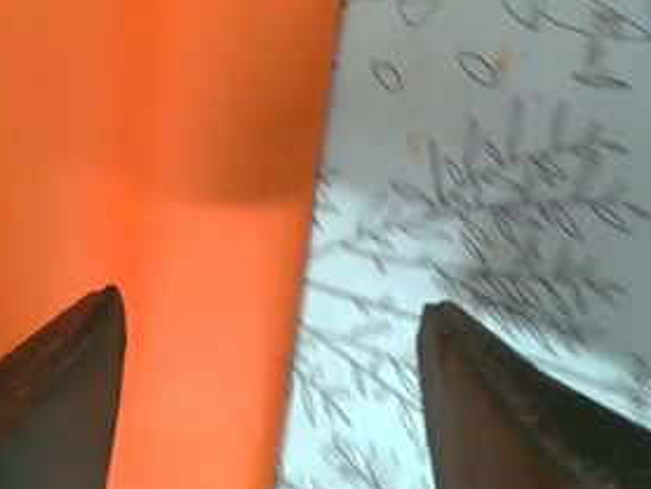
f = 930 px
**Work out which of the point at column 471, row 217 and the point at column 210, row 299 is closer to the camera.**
point at column 471, row 217

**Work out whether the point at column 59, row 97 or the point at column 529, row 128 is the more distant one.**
point at column 59, row 97

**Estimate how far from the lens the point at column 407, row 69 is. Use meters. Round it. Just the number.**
0.15

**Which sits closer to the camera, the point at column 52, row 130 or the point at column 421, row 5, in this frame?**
point at column 421, row 5

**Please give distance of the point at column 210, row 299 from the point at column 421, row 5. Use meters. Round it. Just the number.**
0.07

